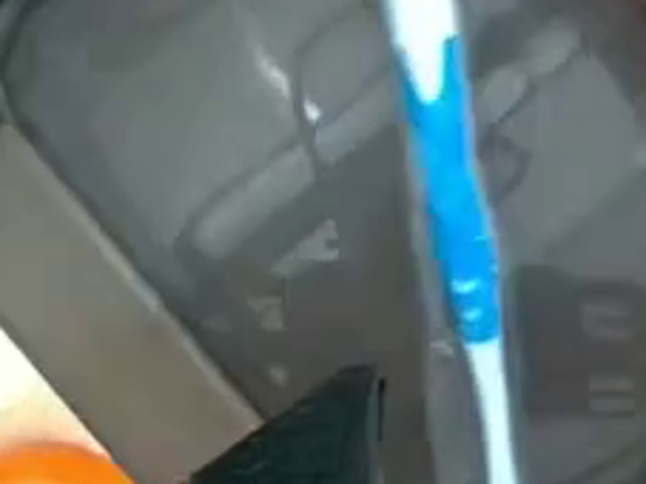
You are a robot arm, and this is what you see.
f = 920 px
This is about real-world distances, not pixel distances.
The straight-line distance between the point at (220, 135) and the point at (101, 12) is 3.5 cm.
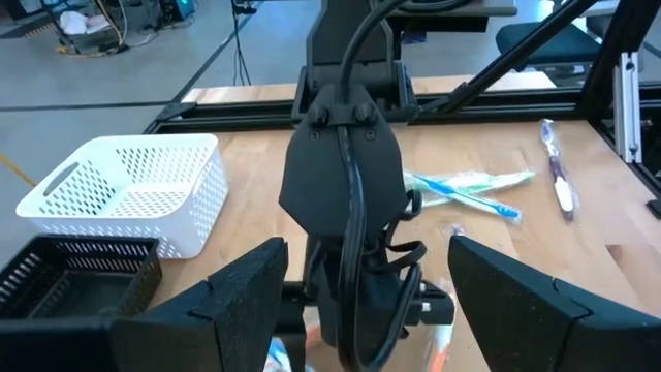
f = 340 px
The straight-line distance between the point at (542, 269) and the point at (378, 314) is 25.2 cm.
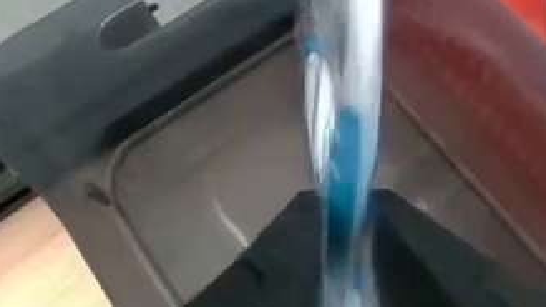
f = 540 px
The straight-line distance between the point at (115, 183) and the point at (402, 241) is 16.1 cm.
